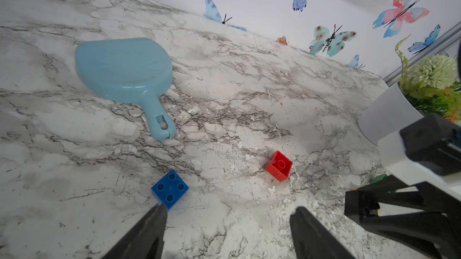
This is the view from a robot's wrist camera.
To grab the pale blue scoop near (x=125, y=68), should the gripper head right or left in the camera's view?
Left.
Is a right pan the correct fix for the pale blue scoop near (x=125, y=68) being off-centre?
No.
